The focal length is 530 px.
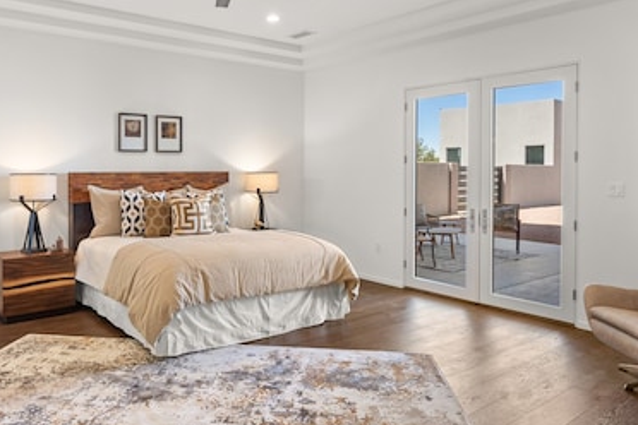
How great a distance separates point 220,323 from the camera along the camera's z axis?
407cm

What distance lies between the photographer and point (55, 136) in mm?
5054

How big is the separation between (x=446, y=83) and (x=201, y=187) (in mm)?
2956

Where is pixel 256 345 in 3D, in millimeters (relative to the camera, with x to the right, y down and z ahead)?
(-501, 1013, 4140)

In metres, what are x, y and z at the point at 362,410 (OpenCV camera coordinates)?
(0.22, 1.09, 3.08)

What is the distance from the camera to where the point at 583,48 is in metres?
4.74

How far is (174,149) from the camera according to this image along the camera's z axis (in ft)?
19.6

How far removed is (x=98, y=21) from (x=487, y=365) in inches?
179

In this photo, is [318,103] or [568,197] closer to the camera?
[568,197]

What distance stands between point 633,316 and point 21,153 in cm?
515

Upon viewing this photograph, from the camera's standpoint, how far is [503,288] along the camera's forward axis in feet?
18.0

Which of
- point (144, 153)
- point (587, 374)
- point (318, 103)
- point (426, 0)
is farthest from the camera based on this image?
point (318, 103)

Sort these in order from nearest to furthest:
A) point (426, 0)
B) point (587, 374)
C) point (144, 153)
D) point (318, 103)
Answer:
point (587, 374) < point (426, 0) < point (144, 153) < point (318, 103)

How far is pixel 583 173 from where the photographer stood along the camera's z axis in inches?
191

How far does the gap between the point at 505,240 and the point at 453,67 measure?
1832 millimetres

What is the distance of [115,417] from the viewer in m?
2.83

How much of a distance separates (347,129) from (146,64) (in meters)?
2.58

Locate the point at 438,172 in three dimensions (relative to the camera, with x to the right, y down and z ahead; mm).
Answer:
(1256, -455, 5901)

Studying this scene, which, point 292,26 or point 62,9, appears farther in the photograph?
point 292,26

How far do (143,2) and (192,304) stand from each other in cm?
285

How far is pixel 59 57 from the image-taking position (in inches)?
197

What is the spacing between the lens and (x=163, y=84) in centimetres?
582
